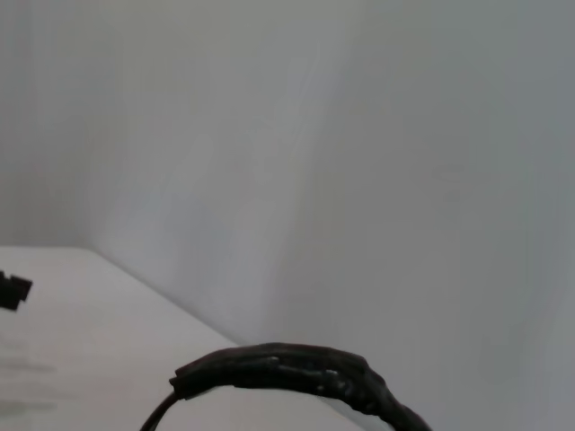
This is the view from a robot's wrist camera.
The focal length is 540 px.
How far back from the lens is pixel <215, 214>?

662 mm

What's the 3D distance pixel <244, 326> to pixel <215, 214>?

140 mm

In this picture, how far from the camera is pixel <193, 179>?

692 mm

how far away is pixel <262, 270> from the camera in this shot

605 mm

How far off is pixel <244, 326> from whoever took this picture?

622 mm

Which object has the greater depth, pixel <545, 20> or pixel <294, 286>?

pixel <294, 286>

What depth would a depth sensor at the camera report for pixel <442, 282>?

461 mm

